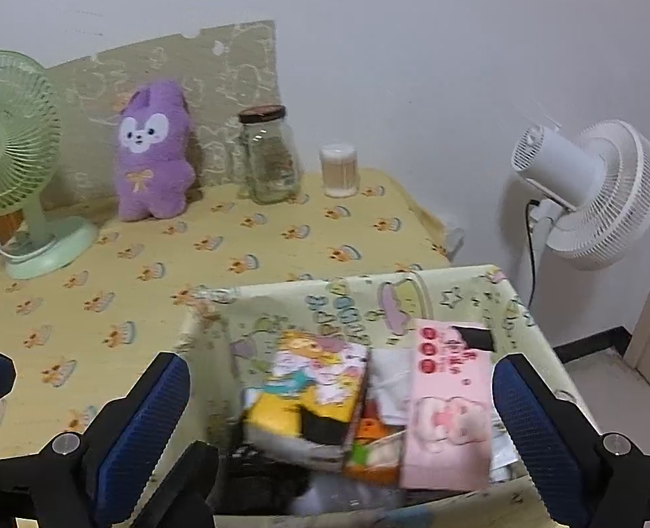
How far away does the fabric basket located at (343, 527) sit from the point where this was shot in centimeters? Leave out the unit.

12.2

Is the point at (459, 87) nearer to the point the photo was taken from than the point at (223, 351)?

no

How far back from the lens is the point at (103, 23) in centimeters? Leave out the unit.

53.3

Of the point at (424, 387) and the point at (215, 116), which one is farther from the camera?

point at (215, 116)

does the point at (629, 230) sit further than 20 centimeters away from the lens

yes

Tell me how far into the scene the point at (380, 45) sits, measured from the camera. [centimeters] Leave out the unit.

62.2

